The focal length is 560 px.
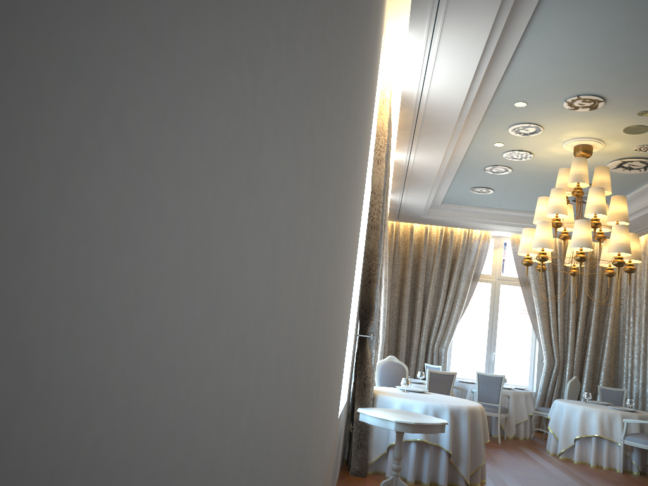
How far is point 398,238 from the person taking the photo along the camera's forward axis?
12546mm

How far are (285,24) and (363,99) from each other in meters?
2.36

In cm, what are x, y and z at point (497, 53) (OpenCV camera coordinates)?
(167, -183, 541)

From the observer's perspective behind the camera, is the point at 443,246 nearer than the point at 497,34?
No

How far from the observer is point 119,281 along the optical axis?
1.56 feet

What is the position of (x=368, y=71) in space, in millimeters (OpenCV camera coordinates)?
(277, -1064, 3487)

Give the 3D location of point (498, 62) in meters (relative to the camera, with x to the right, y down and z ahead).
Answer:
(1.73, -1.80, 5.58)

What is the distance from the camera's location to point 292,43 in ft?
3.54

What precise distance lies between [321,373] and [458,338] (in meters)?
16.9

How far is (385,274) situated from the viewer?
10707 millimetres

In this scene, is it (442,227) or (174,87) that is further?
(442,227)

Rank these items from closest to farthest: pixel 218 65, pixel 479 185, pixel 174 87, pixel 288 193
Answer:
pixel 174 87
pixel 218 65
pixel 288 193
pixel 479 185

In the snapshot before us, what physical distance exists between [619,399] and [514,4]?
327 inches

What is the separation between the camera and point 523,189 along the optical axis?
982 centimetres

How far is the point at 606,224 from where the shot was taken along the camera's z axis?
7421 mm

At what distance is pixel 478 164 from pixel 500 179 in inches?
31.7

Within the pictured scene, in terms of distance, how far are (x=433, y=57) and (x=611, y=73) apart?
1.89m

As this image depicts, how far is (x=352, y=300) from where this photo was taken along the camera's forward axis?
5.91m

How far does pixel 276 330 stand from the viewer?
1.24m

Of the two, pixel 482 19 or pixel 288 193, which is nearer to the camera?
pixel 288 193

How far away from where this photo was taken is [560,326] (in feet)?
38.5

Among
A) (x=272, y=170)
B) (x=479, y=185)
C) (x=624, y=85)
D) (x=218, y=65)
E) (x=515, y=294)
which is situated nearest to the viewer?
(x=218, y=65)

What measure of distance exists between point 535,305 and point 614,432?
156 inches
